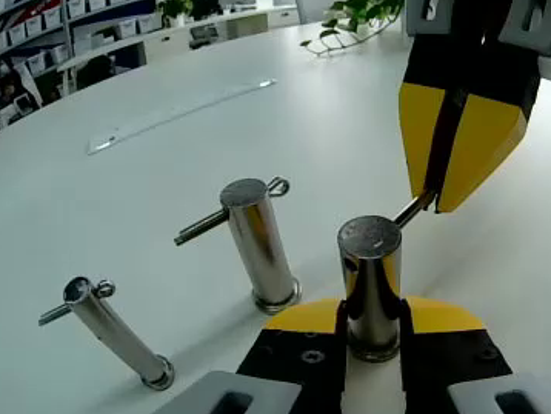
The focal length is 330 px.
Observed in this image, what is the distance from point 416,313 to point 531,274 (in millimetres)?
93

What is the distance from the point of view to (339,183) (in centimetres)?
23.2

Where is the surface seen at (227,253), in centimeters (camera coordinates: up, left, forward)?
(-2.8, 3.0, 19.6)

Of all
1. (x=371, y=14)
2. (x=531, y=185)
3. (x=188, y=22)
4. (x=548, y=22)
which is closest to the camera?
(x=548, y=22)

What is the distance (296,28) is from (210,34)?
326.2 centimetres

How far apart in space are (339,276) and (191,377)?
92 mm

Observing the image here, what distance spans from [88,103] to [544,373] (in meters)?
0.792

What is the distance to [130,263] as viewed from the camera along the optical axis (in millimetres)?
201

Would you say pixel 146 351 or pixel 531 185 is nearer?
pixel 146 351

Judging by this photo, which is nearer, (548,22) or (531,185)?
(548,22)

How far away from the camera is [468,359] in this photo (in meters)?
0.065

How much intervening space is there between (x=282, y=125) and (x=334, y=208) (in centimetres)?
15.3

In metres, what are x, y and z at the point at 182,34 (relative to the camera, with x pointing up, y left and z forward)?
(1.487, 0.940, 2.612)

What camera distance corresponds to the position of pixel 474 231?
0.548 feet

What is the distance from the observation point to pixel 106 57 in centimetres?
319.2

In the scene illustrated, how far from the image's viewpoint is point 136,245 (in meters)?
0.215

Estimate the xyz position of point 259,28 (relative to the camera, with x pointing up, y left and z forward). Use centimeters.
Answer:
(184.3, 25.9, 309.3)

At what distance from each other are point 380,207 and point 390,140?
95mm

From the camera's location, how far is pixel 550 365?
3.60 inches

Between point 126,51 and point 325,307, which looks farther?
point 126,51

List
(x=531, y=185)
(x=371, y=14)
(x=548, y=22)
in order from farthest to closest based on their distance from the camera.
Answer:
(x=371, y=14) > (x=531, y=185) > (x=548, y=22)

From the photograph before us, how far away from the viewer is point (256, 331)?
15.0 centimetres

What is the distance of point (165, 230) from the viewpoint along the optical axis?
224 mm
